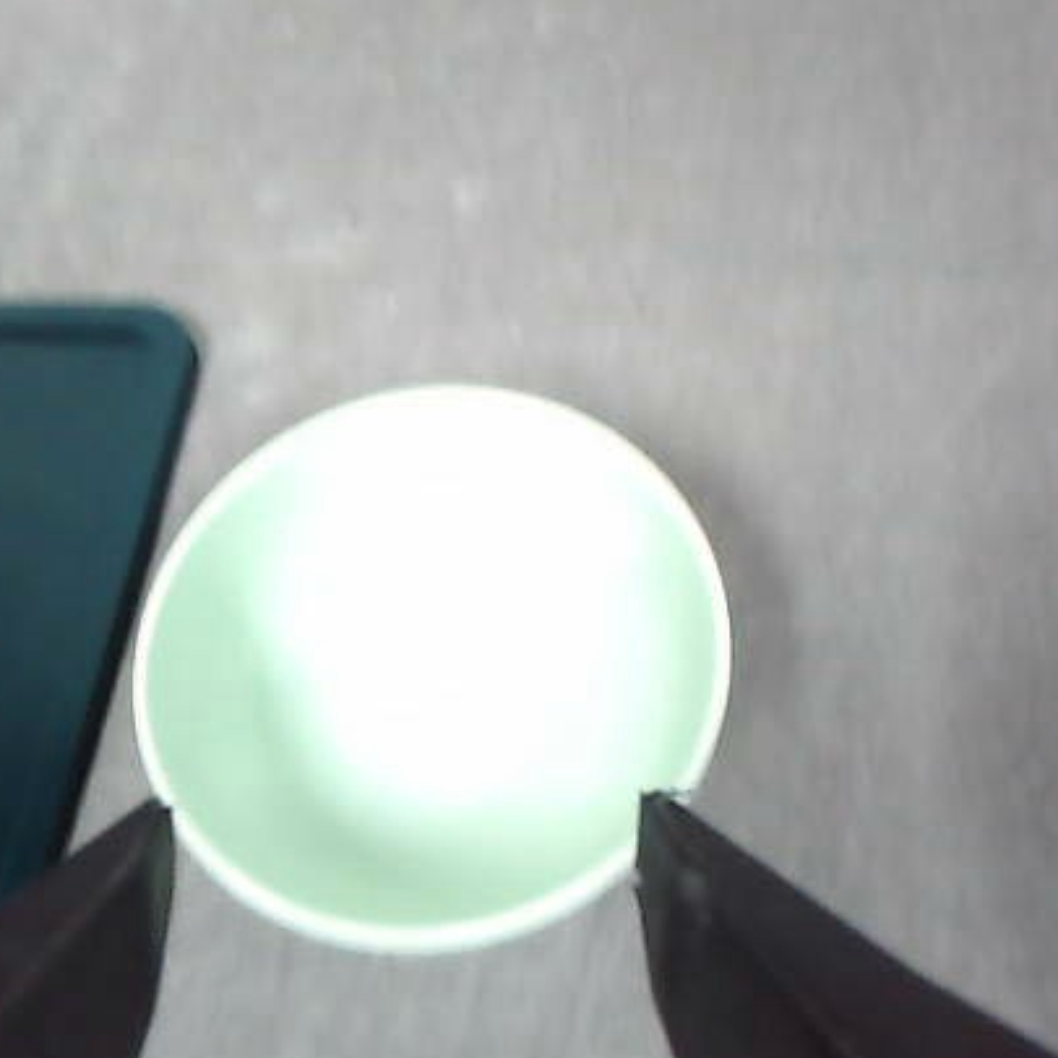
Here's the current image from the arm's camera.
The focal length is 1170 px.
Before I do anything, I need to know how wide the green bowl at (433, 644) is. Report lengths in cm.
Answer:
Somewhere near 13.6 cm.
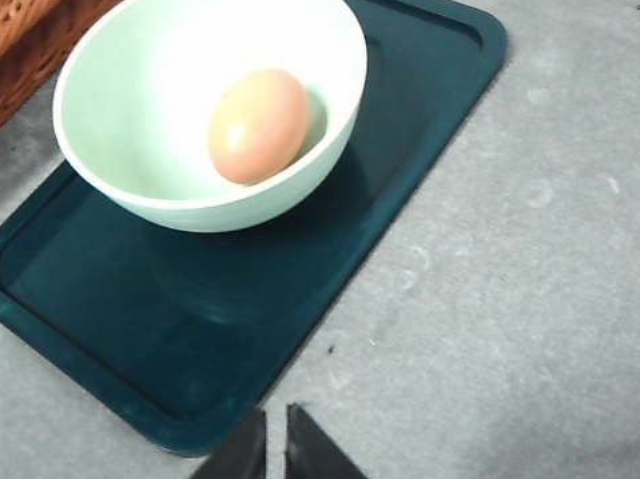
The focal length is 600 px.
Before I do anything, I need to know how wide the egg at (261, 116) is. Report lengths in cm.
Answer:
Somewhere near 4.1 cm.
